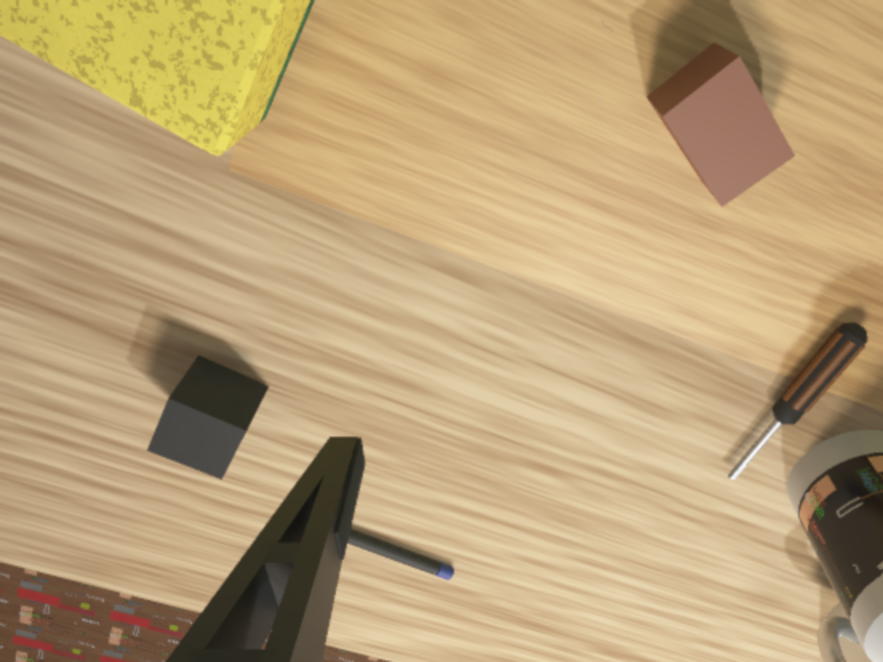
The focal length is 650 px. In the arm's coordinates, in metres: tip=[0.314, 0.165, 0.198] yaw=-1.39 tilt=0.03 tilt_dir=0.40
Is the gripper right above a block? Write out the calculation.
Block: pixel (722, 123)
Spot straight below the gripper: (588, 193)
Error right in the picture ≈ 0.034 m
Error up in the picture ≈ 0.029 m
Picture right, in the arm's axes = (cos(yaw), sin(yaw)) = (cos(-1.39), sin(-1.39)) = (0.180, -0.984)
Picture up, in the arm's axes = (-sin(yaw), cos(yaw)) = (0.984, 0.180)
Move = error right × picture right + error up × picture up = 0.034 × (0.180, -0.984) + 0.029 × (0.984, 0.180) = (0.035, -0.028) m
Target = tip + move = (0.314, 0.165) + (0.035, -0.028) = (0.349, 0.137) m
Length of the move = √(0.035² + (-0.028)²) = 0.045 m
Lined up (within 0.02 m)? 0.045 ≥ 0.02, so no
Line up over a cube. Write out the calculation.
Cube: pixel (207, 418)
Spot straight below the gripper: (588, 193)
Error right in the picture ≈ -0.138 m
Error up in the picture ≈ -0.075 m
Picture right, in the arm's axes = (cos(yaw), sin(yaw)) = (cos(-1.39), sin(-1.39)) = (0.180, -0.984)
Picture up, in the arm's axes = (-sin(yaw), cos(yaw)) = (0.984, 0.180)
Move = error right × picture right + error up × picture up = -0.138 × (0.180, -0.984) + (-0.075) × (0.984, 0.180) = (-0.099, 0.122) m
Target = tip + move = (0.314, 0.165) + (-0.099, 0.122) = (0.215, 0.287) m
Length of the move = √((-0.099)² + 0.122²) = 0.157 m
Lined up before moving (within 0.02 m)? 0.157 ≥ 0.02, so no
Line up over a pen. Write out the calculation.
Pen: pixel (400, 555)
Spot straight below the gripper: (588, 193)
Error right in the picture ≈ -0.077 m
Error up in the picture ≈ -0.179 m
Picture right, in the arm's axes = (cos(yaw), sin(yaw)) = (cos(-1.39), sin(-1.39)) = (0.180, -0.984)
Picture up, in the arm's axes = (-sin(yaw), cos(yaw)) = (0.984, 0.180)
Move = error right × picture right + error up × picture up = -0.077 × (0.180, -0.984) + (-0.179) × (0.984, 0.180) = (-0.190, 0.044) m
Target = tip + move = (0.314, 0.165) + (-0.190, 0.044) = (0.124, 0.209) m
Length of the move = √((-0.190)² + 0.044²) = 0.195 m
Lined up before moving (within 0.02 m)? 0.195 ≥ 0.02, so no
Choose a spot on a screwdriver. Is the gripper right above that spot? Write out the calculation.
Screwdriver: pixel (811, 382)
Spot straight below the gripper: (588, 193)
Error right in the picture ≈ 0.094 m
Error up in the picture ≈ -0.072 m
Picture right, in the arm's axes = (cos(yaw), sin(yaw)) = (cos(-1.39), sin(-1.39)) = (0.180, -0.984)
Picture up, in the arm's axes = (-sin(yaw), cos(yaw)) = (0.984, 0.180)
Move = error right × picture right + error up × picture up = 0.094 × (0.180, -0.984) + (-0.072) × (0.984, 0.180) = (-0.054, -0.105) m
Target = tip + move = (0.314, 0.165) + (-0.054, -0.105) = (0.260, 0.060) m
Length of the move = √((-0.054)² + (-0.105)²) = 0.118 m
Lined up (within 0.02 m)? 0.118 ≥ 0.02, so no
